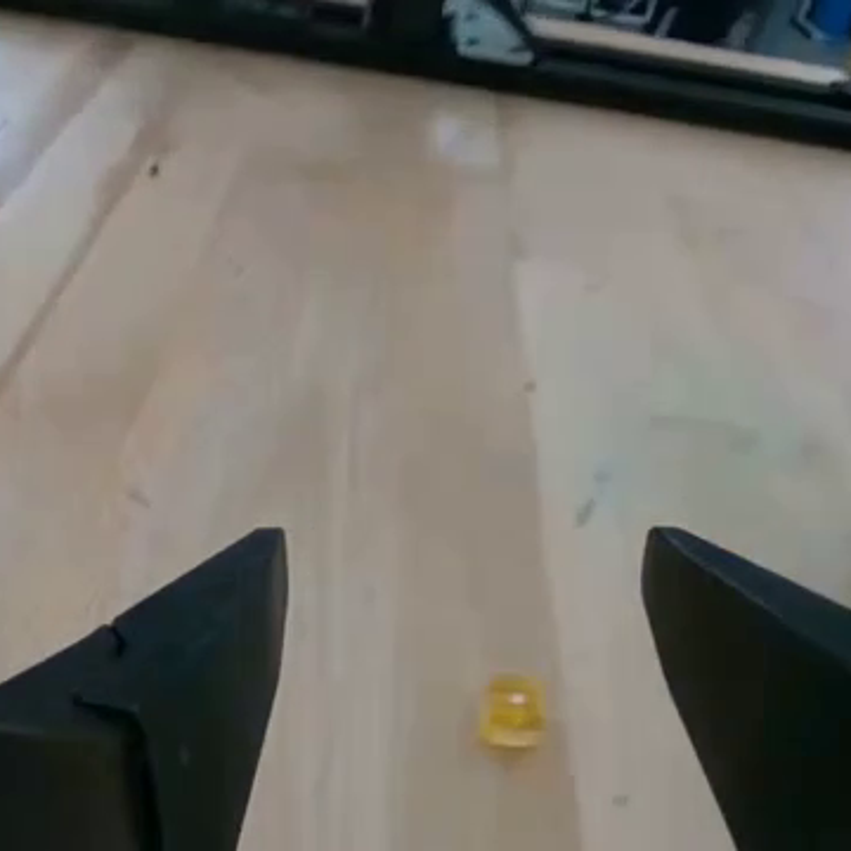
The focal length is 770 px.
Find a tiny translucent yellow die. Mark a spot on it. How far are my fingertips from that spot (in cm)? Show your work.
Where the fingertips would meet: at (463, 559), depth ≈ 10.9 cm
Tiny translucent yellow die: at (514, 717), depth ≈ 19.2 cm
Ahead = object depth - fingertip depth = 19.2 - 10.9 = 8.3 cm
Right of the fingertips ≈ 2.1 cm
Down from the fingertips ≈ 5.4 cm
Distance = √(ahead² + right² + down²) = √(8.3² + 2.1² + 5.4²) = 10.1 cm
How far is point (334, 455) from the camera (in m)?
0.262
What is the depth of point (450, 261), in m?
0.358
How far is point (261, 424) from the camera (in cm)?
26.7
